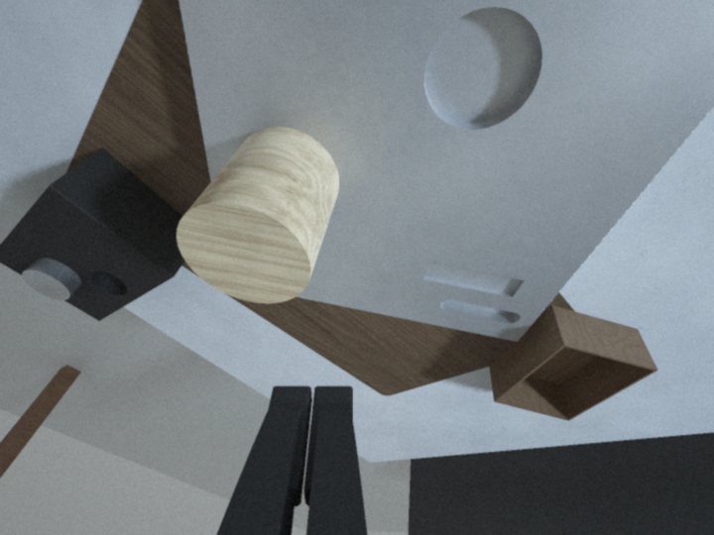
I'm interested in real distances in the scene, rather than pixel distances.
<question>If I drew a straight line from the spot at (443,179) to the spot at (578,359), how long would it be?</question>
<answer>0.20 m</answer>
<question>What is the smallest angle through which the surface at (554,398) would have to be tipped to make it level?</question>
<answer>90 deg</answer>
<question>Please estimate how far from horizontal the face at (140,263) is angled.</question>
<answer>0 deg</answer>
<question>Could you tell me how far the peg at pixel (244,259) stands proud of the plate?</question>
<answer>0.06 m</answer>
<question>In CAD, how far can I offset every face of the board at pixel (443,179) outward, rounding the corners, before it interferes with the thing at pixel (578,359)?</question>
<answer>0.01 m</answer>
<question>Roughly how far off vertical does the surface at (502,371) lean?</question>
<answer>0 deg</answer>
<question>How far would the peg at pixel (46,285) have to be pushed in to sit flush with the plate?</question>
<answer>0.01 m</answer>
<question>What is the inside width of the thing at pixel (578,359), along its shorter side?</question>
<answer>0.06 m</answer>
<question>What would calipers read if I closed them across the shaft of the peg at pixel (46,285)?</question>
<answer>0.03 m</answer>
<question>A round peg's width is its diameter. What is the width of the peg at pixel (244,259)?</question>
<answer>0.05 m</answer>
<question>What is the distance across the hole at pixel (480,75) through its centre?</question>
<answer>0.04 m</answer>
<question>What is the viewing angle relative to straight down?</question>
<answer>45 deg</answer>
